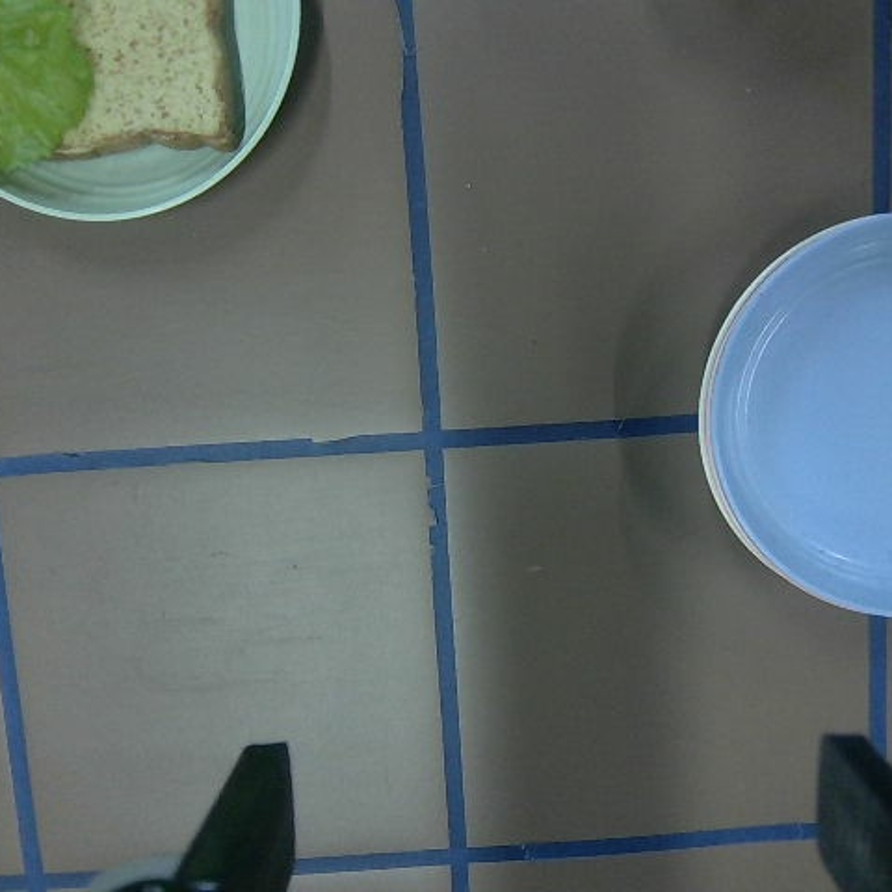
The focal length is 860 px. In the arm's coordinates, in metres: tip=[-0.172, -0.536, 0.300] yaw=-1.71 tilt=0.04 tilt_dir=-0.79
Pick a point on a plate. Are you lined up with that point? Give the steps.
Plate: pixel (889, 385)
Going straight down, the gripper lands at: (495, 509)
Offset right in the image ≈ 0.210 m
Offset up in the image ≈ 0.063 m
Image right, in the arm's axes = (cos(yaw), sin(yaw)) = (cos(-1.71), sin(-1.71)) = (-0.139, -0.990)
Image up, in the arm's axes = (-sin(yaw), cos(yaw)) = (0.990, -0.139)
Move = offset right × image right + offset up × image up = 0.210 × (-0.139, -0.990) + 0.063 × (0.990, -0.139) = (0.033, -0.217) m
Target = tip + move = (-0.172, -0.536) + (0.033, -0.217) = (-0.139, -0.753) m
Length of the move = √(0.033² + (-0.217)²) = 0.219 m
Lined up (within 0.02 m)? 0.219 ≥ 0.02, so no
